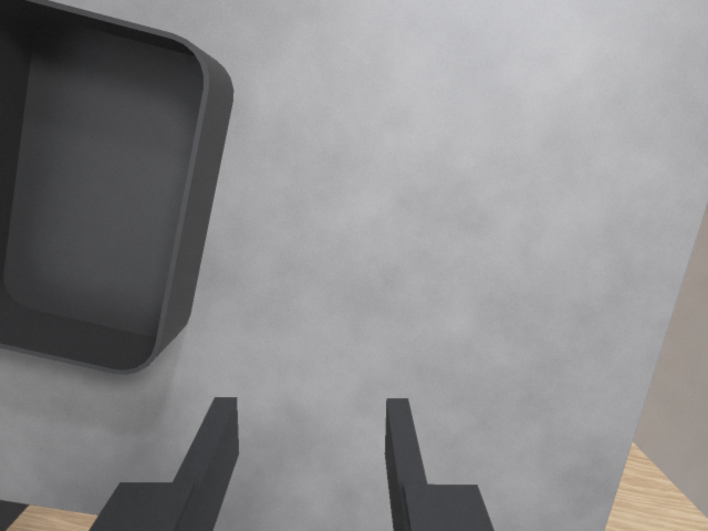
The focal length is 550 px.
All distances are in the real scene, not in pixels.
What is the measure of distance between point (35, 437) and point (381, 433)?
0.698 ft

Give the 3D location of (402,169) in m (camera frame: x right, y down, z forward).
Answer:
(0.027, -0.054, 0.307)

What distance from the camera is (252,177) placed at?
307 millimetres

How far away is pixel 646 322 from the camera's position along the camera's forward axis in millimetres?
326

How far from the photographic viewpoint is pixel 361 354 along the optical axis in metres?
0.33

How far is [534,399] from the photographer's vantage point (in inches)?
13.20

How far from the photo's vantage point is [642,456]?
1.16 metres

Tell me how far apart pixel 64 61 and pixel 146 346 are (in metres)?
0.16

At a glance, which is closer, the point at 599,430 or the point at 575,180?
the point at 575,180

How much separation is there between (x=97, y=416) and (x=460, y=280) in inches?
9.24

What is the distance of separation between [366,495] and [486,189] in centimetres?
20.3

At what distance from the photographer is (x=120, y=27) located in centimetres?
24.8

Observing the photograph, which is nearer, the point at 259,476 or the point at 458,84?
the point at 458,84

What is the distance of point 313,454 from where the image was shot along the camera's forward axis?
34.1cm

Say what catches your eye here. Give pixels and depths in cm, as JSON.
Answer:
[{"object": "bin", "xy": [103, 183], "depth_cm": 30.4}]

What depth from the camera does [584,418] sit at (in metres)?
0.34

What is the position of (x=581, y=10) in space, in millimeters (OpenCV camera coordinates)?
(121, -135, 291)
